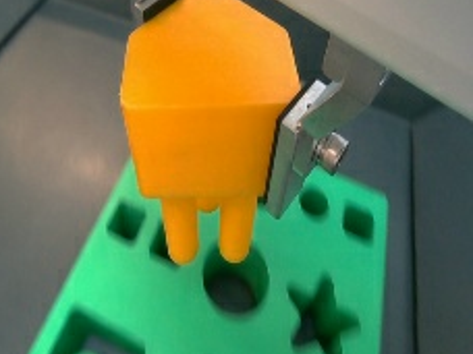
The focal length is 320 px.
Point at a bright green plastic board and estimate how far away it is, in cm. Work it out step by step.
Location: (206, 350)
Opposite edges: (50, 315), (380, 322)
Apparent size = √((380 − 50)² + (322 − 315)²) = 330 px
True size ≈ 24.4 cm
Distance = focal length × true size ÷ apparent size = 320 × 24.4 ÷ 330 = 23.7 cm
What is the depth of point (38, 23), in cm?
46.0
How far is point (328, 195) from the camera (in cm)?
29.0
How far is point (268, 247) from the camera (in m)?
0.265
